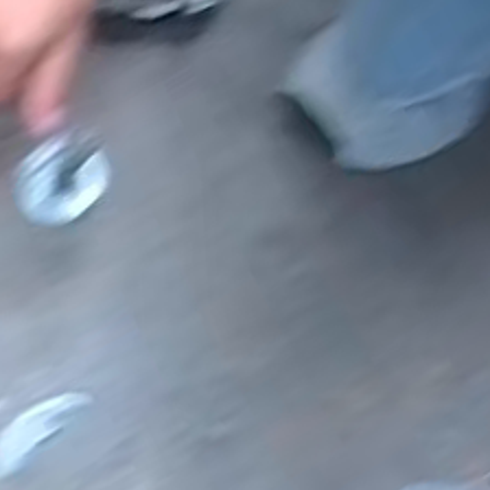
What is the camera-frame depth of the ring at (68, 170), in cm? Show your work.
Edges: (14, 176), (111, 176)
Real size parallel to the image plane: about 4.9 cm
Apparent size = 111 - 14 = 97 px
Focal length: about 1220 px
Depth = focal length * real size / apparent size = 1220 * 4.9 / 97 = 61.6 cm
